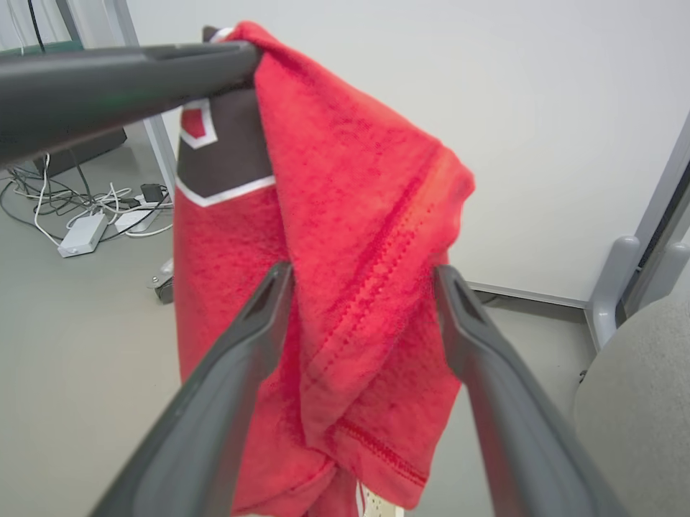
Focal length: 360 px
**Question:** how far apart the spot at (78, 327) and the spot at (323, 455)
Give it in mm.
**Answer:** 929 mm

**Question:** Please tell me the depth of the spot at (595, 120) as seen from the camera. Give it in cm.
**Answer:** 49 cm

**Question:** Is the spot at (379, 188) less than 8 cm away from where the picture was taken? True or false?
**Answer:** false

